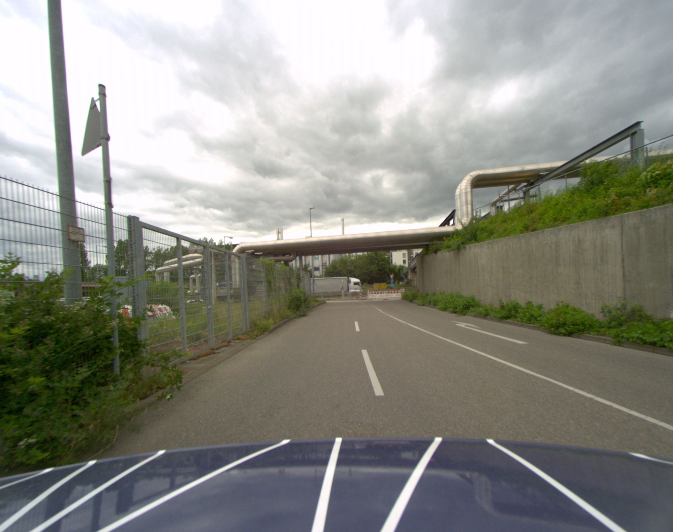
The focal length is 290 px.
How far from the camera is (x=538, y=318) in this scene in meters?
9.60

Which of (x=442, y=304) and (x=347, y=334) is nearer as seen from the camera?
(x=347, y=334)

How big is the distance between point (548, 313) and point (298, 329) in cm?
947

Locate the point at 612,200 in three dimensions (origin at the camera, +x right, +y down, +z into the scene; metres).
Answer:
(9.60, -2.23, 10.32)

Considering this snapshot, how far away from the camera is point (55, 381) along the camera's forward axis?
10.2 ft

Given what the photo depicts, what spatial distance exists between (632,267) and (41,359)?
12.0 m

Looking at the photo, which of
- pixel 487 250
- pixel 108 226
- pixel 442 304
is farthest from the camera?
pixel 442 304

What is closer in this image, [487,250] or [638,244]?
[638,244]

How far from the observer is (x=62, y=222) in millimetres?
3885

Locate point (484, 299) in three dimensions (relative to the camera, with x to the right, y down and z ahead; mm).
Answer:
(7735, 1781, 15172)

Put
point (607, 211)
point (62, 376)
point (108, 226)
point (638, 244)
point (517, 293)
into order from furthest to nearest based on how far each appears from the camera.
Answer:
point (517, 293) > point (607, 211) > point (638, 244) > point (108, 226) > point (62, 376)

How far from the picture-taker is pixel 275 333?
430 inches

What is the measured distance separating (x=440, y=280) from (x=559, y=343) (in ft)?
47.0

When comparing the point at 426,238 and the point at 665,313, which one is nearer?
the point at 665,313

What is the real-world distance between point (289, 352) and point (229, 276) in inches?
116

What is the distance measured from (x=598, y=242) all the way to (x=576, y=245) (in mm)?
707

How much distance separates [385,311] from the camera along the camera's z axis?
18.0 meters

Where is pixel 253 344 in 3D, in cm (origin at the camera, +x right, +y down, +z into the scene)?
(-253, 242, 892)

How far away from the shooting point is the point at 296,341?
9.10 metres

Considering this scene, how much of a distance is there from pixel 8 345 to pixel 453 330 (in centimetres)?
1061

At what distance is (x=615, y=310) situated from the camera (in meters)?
8.24

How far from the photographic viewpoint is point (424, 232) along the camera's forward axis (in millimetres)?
23078

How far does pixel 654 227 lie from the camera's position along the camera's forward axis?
24.2 feet
